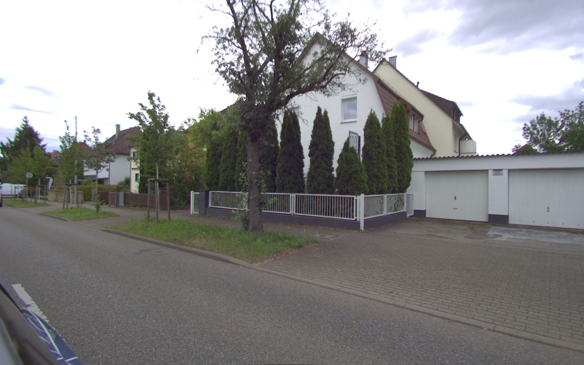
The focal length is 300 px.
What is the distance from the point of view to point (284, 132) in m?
11.6

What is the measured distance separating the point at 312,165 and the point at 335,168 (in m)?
0.87

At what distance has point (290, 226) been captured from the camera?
10.7m

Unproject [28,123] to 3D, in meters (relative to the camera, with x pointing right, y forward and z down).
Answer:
(-53.13, 62.16, -11.47)

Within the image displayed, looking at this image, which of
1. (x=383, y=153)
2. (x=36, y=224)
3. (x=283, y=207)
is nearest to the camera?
(x=383, y=153)

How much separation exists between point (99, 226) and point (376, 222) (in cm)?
1113

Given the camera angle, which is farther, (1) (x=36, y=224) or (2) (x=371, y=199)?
(1) (x=36, y=224)

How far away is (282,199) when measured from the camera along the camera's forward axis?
11661 mm

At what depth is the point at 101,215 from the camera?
16.0m

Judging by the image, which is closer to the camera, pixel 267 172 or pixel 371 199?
pixel 267 172

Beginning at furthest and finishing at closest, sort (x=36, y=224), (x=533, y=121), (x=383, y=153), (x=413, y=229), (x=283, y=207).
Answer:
(x=533, y=121) → (x=36, y=224) → (x=283, y=207) → (x=383, y=153) → (x=413, y=229)

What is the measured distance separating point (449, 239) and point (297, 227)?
4552 mm

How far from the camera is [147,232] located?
33.7 ft

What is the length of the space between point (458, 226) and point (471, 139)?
22275 millimetres

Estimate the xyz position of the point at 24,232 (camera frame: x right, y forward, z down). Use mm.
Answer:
(-9508, 10979, 1792)

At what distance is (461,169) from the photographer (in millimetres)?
12749

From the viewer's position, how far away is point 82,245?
8448 millimetres

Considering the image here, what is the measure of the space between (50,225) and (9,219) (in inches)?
186

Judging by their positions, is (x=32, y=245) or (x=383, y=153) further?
(x=383, y=153)

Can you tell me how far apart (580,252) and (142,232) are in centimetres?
1156

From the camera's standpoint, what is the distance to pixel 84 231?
11531 mm

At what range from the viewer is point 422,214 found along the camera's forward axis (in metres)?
13.8

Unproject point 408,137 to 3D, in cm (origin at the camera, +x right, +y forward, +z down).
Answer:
(497, 1243, -174)
